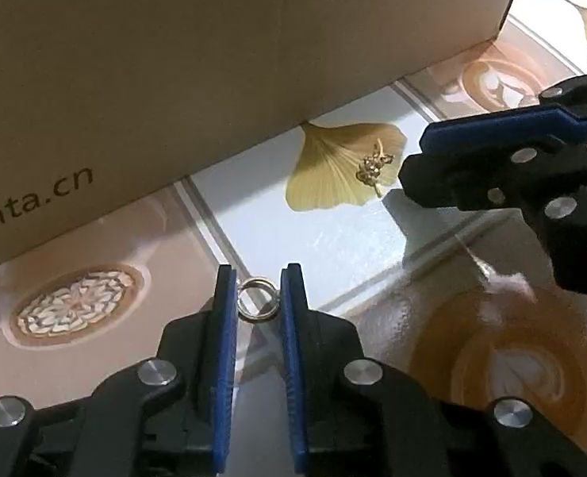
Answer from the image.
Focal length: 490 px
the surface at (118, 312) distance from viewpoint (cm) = 12.7
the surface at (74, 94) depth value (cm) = 10.1
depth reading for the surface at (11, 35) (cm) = 7.8
